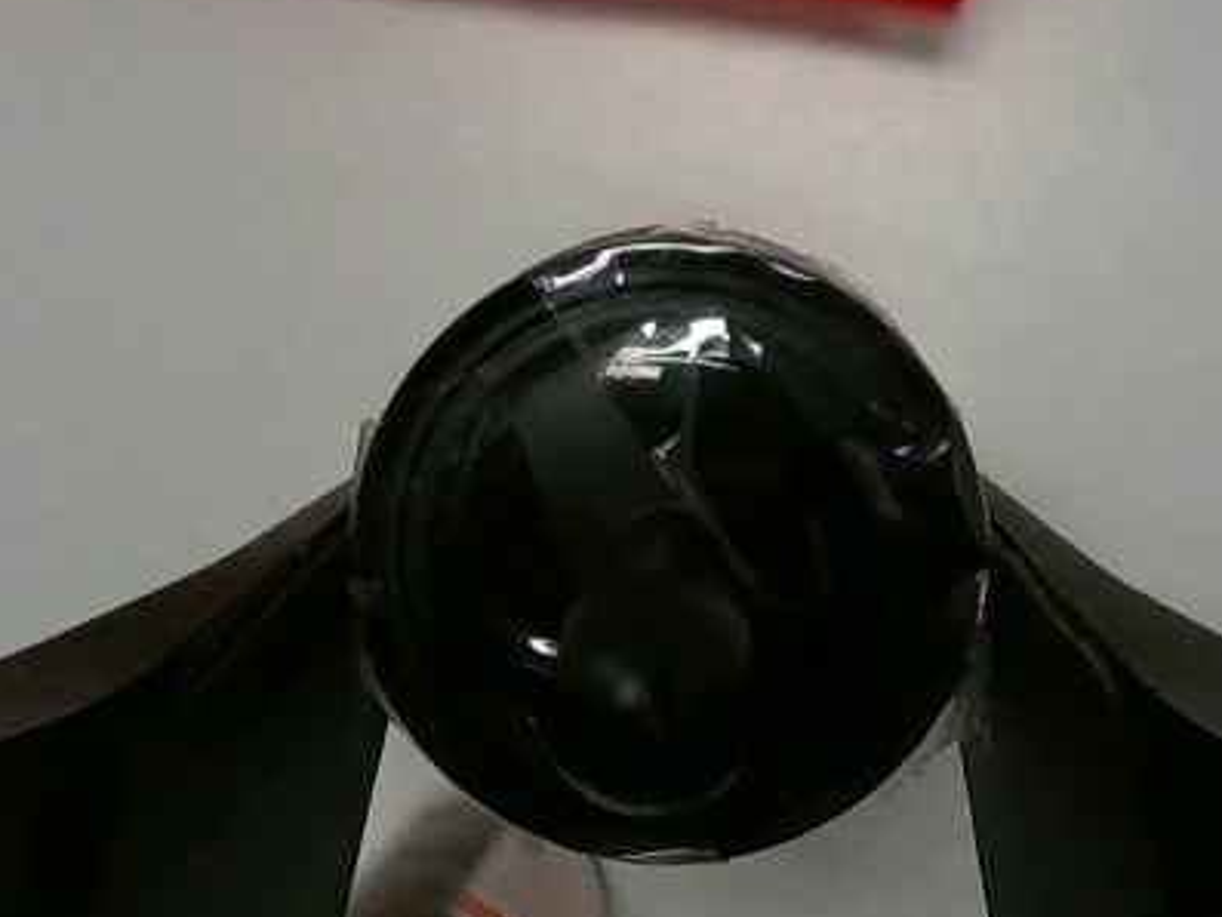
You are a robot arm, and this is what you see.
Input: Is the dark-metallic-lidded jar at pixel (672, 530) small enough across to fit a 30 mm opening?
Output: nope
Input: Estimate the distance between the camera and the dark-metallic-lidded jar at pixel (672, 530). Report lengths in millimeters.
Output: 107
